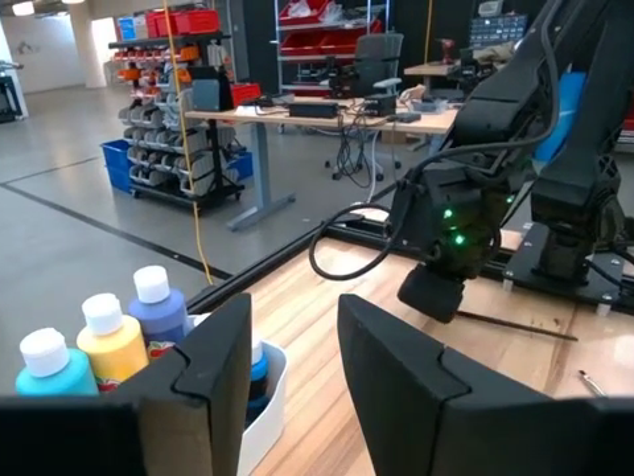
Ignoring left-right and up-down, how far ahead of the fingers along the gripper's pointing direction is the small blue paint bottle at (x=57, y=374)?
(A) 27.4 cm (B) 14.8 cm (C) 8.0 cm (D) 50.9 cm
(B)
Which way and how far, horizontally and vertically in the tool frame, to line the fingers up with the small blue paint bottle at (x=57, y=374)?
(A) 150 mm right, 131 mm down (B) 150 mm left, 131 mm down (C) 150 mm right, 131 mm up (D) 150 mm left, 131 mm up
(B)
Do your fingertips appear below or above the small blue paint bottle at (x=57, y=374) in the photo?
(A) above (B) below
(A)
